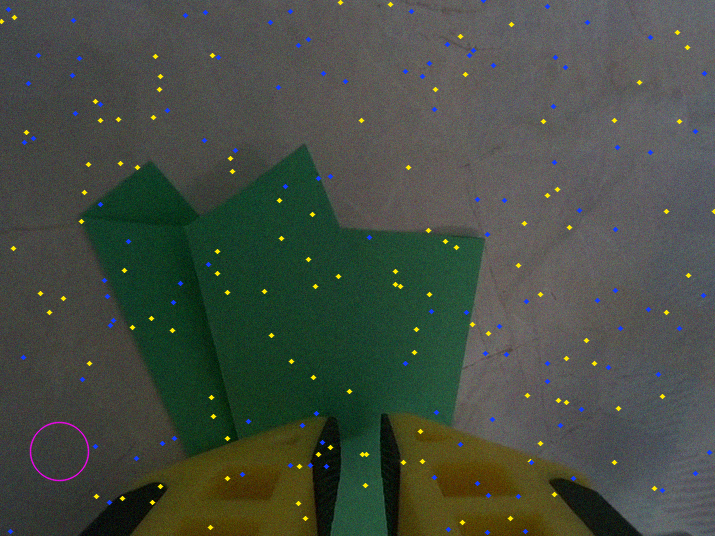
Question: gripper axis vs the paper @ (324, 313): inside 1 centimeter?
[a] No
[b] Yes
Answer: [a] No

